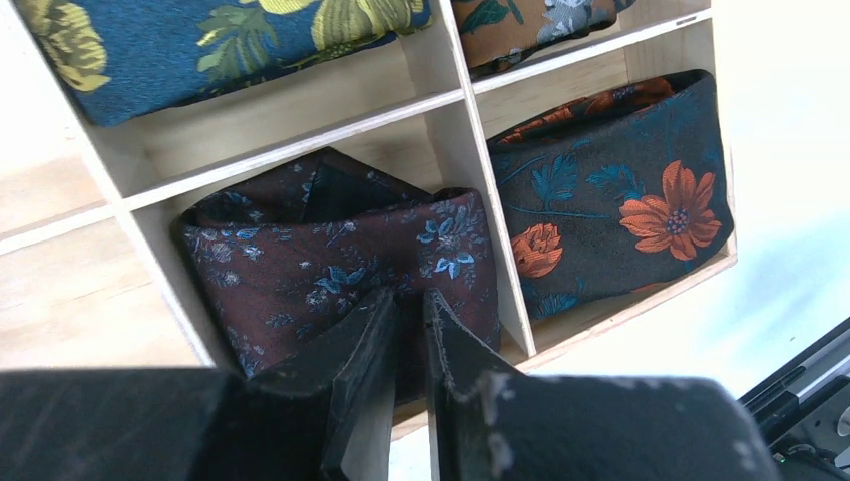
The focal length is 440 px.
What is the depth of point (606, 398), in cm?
3.2
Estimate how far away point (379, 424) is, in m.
0.110
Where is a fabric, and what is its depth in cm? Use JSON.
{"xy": [609, 165], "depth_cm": 15.3}
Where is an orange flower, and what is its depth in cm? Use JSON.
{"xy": [674, 222], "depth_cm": 16.2}
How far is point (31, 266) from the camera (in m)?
0.153
